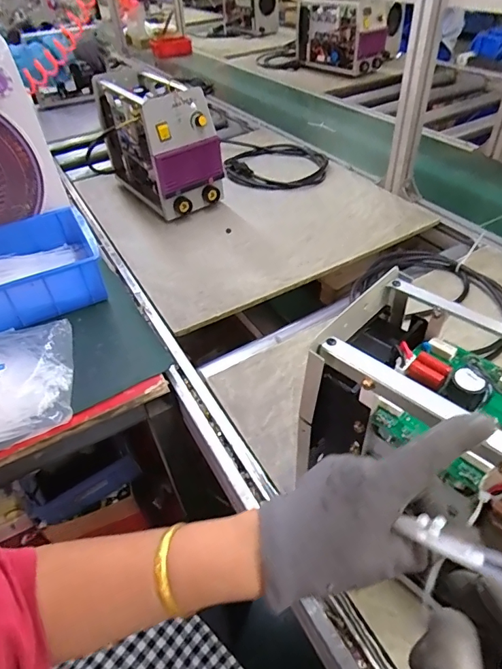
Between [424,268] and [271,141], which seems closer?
[424,268]

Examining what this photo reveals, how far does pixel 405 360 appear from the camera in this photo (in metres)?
0.347

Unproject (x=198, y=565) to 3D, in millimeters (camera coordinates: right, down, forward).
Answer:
(-35, 153, 284)

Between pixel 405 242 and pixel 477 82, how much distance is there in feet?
4.236

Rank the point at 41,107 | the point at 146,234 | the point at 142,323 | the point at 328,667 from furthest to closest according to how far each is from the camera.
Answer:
the point at 41,107, the point at 146,234, the point at 142,323, the point at 328,667

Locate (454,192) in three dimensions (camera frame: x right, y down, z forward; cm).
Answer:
(48.4, -33.8, 102.6)

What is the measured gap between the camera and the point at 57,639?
31.3 centimetres

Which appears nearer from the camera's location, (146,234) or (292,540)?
(292,540)

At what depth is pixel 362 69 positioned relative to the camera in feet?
5.533

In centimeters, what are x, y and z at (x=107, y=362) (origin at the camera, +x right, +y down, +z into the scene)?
(-20.9, 4.0, 62.8)

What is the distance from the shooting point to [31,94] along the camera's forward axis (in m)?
1.394

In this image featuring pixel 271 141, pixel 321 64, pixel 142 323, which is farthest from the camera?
pixel 321 64

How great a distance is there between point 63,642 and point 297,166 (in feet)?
3.536

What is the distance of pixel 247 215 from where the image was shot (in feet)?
3.132

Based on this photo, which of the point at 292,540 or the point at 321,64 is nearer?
the point at 292,540

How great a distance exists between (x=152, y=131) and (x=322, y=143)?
2.231ft

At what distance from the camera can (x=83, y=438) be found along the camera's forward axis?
57.5 cm

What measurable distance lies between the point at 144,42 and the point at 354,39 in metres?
1.265

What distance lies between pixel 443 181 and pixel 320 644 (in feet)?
3.244

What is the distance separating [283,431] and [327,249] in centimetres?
41.8

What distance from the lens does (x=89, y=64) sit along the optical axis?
61.25 inches

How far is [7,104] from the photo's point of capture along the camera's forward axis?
70.8 centimetres

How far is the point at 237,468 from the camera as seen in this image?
0.525 meters
